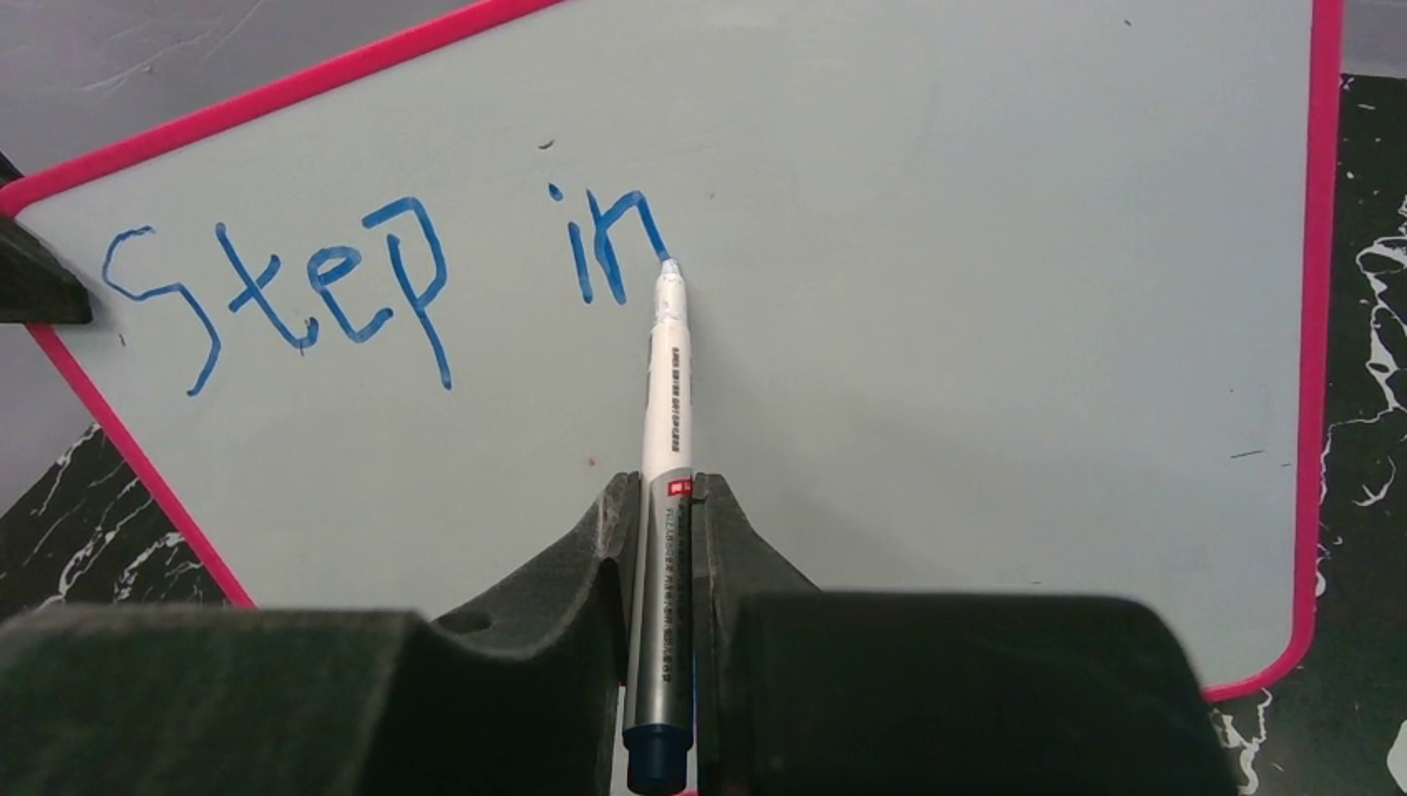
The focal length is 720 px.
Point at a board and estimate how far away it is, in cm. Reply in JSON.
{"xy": [964, 191], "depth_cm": 17.7}
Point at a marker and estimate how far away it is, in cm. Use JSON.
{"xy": [657, 722], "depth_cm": 9.8}
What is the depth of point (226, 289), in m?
0.20
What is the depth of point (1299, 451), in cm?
20.1
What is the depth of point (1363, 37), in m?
0.39
